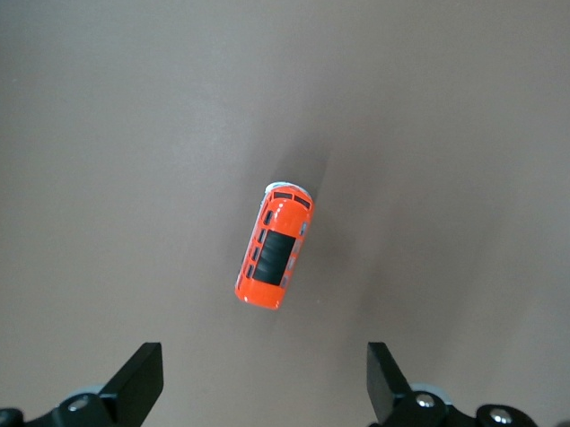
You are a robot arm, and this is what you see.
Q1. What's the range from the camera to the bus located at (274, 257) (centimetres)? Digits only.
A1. 32.6

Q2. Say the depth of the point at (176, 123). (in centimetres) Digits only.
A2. 34.7

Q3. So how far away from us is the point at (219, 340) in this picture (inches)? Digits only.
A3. 15.4

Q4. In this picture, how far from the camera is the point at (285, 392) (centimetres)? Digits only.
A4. 41.1

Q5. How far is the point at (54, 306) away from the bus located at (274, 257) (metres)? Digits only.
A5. 0.248

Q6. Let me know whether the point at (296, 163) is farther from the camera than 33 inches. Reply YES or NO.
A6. NO

